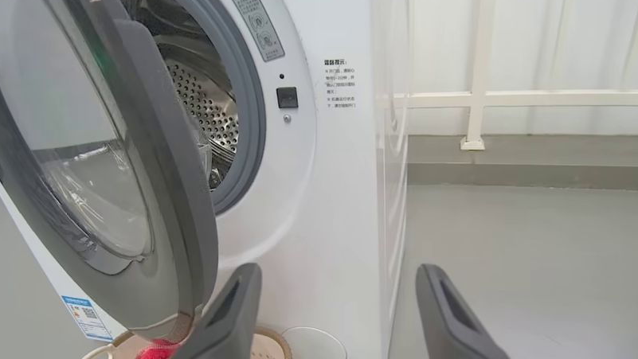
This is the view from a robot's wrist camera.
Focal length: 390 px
The segment joining the white railing located at column 614, row 98 and the point at column 409, row 224 has a length of 0.678 m.
Of the point at column 582, row 107 and the point at column 452, row 217, the shallower in depth is the point at column 452, row 217.
In terms of distance to the camera, between the point at column 596, row 282 and the point at column 585, row 45 the larger belongs to the point at column 585, row 45.
The distance from the camera to the white railing located at column 614, row 98 is 1.079 m.
The point at column 495, row 128 is at a depth of 1.320 m.
